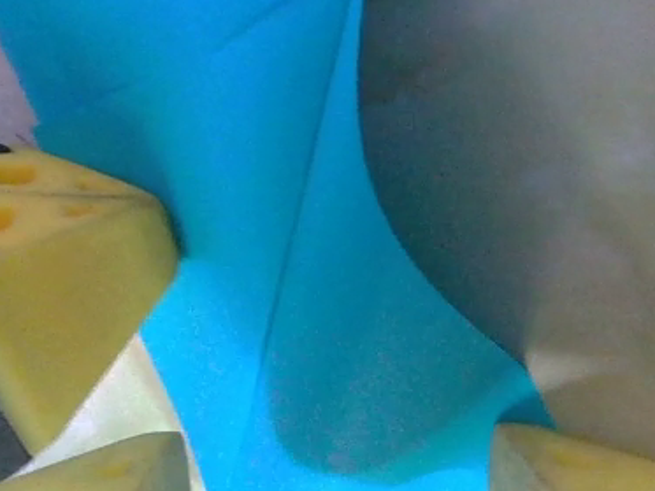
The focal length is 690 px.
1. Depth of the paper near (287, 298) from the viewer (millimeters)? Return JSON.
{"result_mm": 108}
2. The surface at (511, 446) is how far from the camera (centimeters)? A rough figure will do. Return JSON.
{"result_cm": 9}
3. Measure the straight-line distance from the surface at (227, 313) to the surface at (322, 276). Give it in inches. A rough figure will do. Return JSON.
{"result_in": 1}
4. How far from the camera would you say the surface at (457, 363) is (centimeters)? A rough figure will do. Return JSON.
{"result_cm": 9}
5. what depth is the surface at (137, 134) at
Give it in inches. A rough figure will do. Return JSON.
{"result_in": 5}
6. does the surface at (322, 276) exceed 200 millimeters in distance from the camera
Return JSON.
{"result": false}
